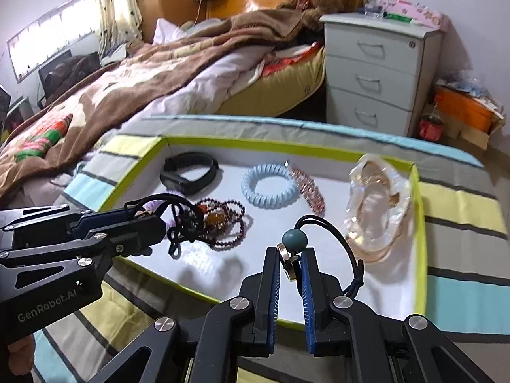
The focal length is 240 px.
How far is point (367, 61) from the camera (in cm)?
75.8
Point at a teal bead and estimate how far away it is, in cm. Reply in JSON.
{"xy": [294, 240], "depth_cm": 12.1}
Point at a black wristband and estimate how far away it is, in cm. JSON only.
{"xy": [171, 180], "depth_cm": 22.6}
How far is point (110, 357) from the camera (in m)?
0.121
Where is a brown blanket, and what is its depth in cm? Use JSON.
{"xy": [99, 103], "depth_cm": 61.9}
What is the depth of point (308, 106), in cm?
111.4
